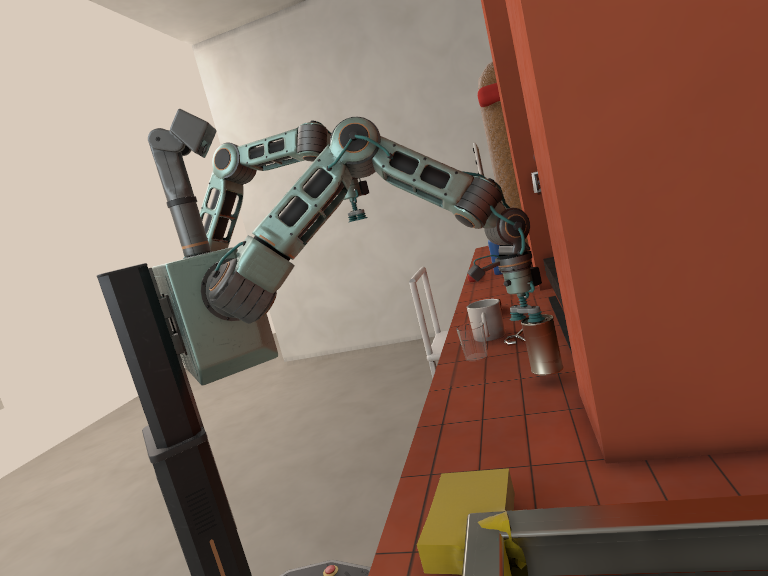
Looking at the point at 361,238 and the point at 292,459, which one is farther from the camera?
the point at 361,238

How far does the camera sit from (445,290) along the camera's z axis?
443.9cm

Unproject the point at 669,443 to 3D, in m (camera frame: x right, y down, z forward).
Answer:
(0.379, 0.206, 0.632)

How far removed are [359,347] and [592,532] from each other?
4.343 meters

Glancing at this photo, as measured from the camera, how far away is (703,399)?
61.0 centimetres

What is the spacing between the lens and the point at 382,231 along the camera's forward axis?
4455mm

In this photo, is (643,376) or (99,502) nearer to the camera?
(643,376)

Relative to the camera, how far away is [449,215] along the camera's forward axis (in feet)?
14.050

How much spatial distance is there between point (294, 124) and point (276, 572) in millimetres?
3687

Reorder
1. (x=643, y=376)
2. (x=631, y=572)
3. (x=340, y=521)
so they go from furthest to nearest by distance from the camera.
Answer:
(x=340, y=521) → (x=643, y=376) → (x=631, y=572)

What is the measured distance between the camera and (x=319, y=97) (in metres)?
4.320

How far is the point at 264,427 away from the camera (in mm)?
3395

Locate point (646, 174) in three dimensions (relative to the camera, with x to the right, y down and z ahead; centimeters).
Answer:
(31.4, -13.6, 56.9)

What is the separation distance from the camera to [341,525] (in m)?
2.095

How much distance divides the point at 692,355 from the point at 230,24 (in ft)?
15.565

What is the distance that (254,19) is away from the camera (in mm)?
4283

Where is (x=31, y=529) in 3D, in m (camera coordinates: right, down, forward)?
(-2.043, 1.400, 2.759)

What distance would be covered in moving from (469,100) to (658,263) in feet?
12.486

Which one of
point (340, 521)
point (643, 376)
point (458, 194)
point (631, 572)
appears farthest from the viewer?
point (340, 521)

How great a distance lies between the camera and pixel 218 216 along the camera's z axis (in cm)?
128.4

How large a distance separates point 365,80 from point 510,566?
428.1cm

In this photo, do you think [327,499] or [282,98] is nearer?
[327,499]

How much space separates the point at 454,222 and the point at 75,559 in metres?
3.482
